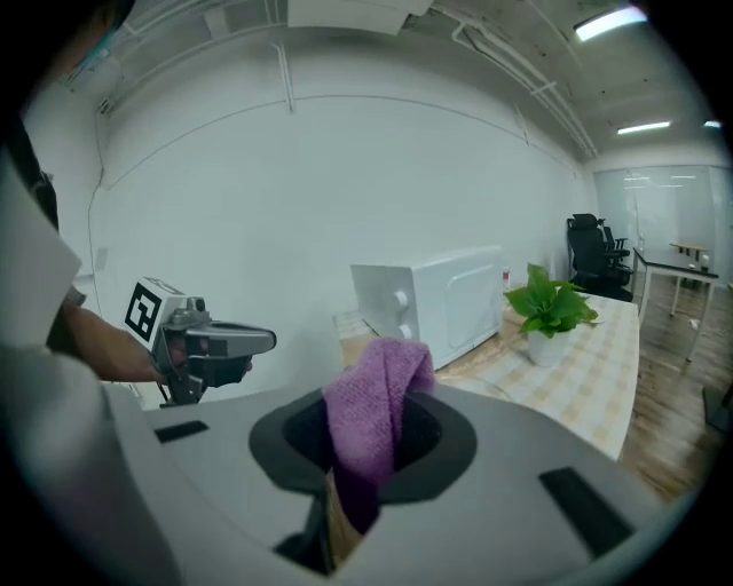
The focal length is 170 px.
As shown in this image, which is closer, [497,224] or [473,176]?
[473,176]

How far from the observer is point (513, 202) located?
4.306 ft

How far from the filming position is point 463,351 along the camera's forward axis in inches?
15.19

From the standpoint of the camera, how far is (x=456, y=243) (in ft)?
3.888

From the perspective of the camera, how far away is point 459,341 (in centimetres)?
37.3

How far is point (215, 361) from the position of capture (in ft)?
0.595

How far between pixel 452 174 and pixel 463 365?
1.345m

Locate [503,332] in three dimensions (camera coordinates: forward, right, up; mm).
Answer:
(434, 413, -128)

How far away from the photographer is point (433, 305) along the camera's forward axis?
32.6 cm

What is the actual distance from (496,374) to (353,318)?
0.638 metres

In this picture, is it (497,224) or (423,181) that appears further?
(497,224)

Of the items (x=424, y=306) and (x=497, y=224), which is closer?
(x=424, y=306)

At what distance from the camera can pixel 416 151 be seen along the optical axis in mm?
982

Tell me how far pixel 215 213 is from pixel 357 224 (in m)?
0.847

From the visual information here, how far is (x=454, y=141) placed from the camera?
3.405ft

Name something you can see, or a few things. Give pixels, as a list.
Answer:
- cloth (380, 395)

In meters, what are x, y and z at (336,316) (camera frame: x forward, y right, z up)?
(0.925, -0.164, -0.143)

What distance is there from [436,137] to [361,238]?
3.328 ft
